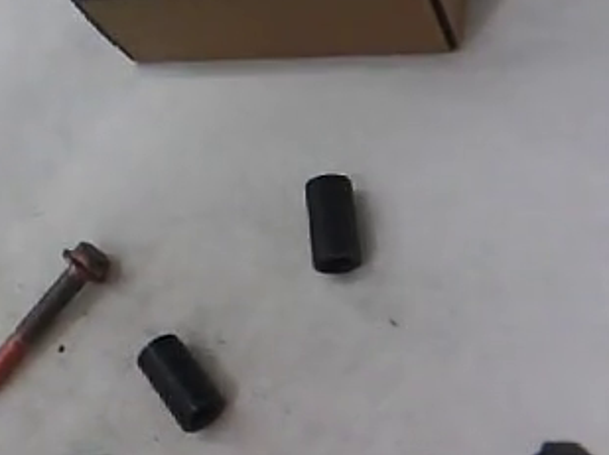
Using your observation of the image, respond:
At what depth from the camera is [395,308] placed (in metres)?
0.345

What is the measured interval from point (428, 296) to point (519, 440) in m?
0.059

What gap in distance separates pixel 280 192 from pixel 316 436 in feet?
0.318

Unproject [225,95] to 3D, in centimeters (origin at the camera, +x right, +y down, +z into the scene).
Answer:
(-3.3, -5.5, 40.5)

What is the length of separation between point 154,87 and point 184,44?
1.12 inches

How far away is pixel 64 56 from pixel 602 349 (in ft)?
0.896

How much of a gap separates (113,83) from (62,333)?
0.114 meters

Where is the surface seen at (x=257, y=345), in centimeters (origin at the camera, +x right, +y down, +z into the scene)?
(-1.7, 4.4, 35.9)

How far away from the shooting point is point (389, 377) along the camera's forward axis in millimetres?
336

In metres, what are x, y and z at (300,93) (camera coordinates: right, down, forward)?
(-0.002, -0.054, 0.393)

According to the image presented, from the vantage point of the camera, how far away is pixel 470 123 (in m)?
0.361

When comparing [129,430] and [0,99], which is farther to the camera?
[0,99]

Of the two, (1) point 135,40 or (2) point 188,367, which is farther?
(1) point 135,40

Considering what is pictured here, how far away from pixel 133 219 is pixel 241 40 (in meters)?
0.086

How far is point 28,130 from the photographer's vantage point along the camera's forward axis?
17.24 inches

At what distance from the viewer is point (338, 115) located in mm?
383

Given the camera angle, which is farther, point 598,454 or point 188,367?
point 188,367

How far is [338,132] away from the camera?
0.380 m

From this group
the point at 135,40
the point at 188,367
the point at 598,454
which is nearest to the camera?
the point at 598,454

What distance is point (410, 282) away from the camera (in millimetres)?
346

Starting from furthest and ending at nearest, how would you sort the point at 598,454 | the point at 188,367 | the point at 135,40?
the point at 135,40 → the point at 188,367 → the point at 598,454

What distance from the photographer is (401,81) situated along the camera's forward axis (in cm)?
37.8

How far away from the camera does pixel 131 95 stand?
0.424 m
